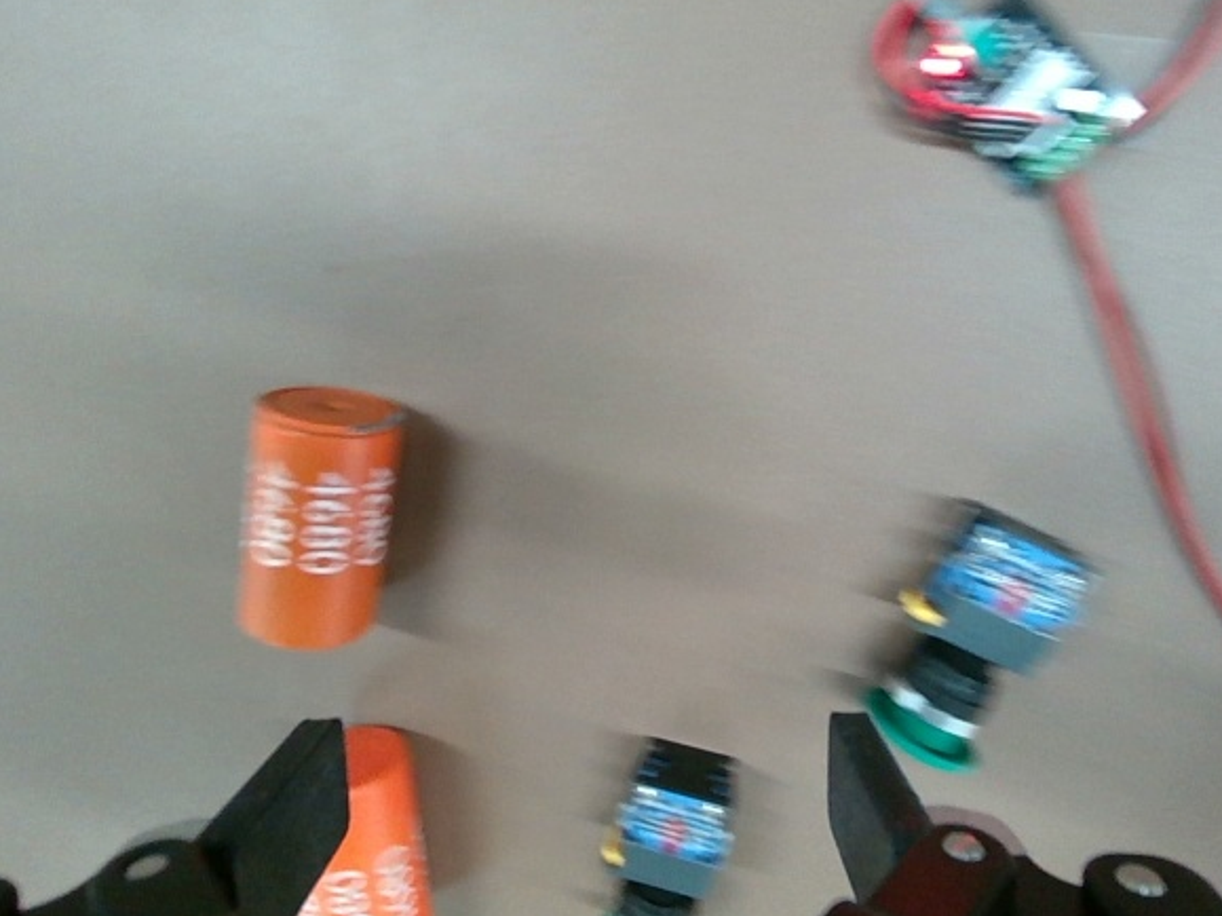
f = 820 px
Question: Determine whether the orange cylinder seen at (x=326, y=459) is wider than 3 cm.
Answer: Yes.

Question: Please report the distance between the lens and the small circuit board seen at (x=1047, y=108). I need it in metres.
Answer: About 0.223 m.

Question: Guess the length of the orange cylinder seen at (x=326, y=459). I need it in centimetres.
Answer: About 8.7 cm.

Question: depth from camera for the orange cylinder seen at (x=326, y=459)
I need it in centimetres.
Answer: About 25.6 cm.

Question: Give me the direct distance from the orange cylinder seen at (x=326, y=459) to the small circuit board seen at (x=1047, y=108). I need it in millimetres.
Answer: About 235 mm.

